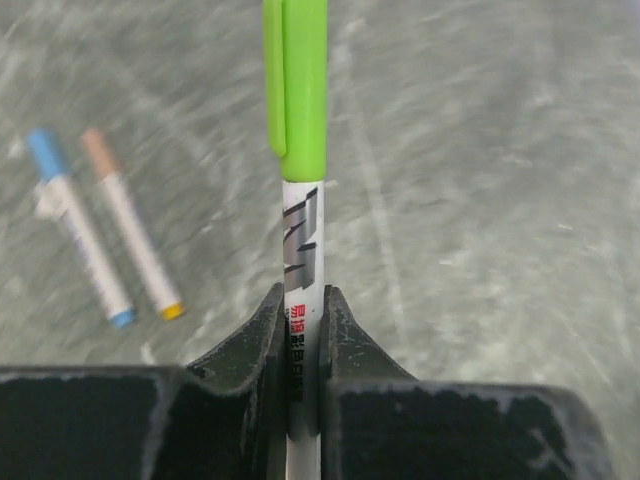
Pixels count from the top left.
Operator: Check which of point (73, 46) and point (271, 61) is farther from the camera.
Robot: point (73, 46)
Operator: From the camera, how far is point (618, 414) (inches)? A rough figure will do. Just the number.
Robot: 14
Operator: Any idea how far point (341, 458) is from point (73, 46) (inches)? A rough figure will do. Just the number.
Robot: 13
